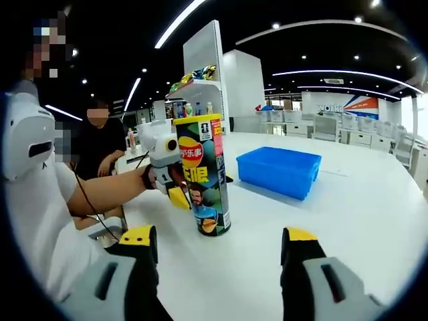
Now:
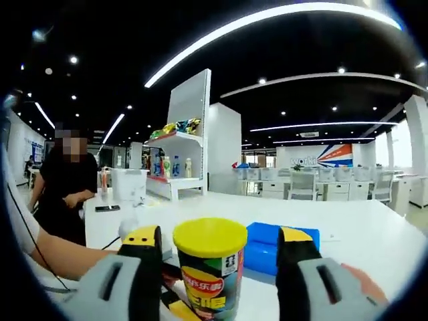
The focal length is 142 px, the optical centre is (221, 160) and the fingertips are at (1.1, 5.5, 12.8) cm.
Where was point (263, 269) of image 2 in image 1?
[265, 185]
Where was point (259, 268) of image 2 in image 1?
[261, 184]
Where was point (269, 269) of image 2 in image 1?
[270, 184]
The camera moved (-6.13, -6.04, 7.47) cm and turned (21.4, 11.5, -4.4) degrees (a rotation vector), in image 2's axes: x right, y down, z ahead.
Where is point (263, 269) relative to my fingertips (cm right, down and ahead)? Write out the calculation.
Match in image 1: (265, 185)
Lens distortion: too large to triangulate
Depth by eye ~ 25.7 cm
Right of the camera ~ 10.2 cm
Down from the camera ~ 26.4 cm
From the fingertips = (right, down, depth) - fingertips = (10.2, 26.4, 25.7) - (1.1, 5.5, 12.8) = (9.1, 20.9, 12.9) cm
Between the fingers? no
